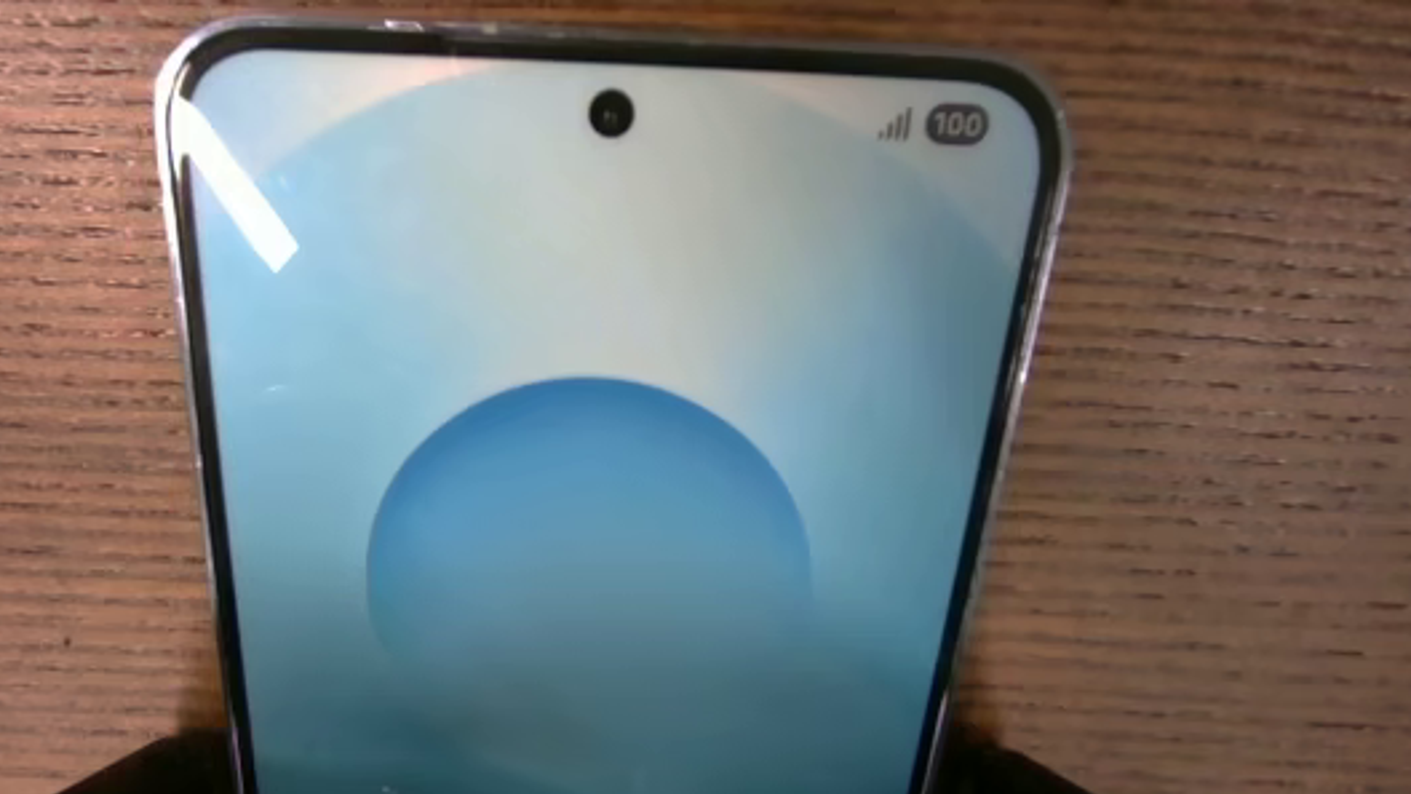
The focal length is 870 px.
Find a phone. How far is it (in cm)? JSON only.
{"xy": [610, 279], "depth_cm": 7.3}
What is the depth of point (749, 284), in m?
0.073
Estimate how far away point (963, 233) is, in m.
0.073
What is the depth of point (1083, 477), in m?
0.087
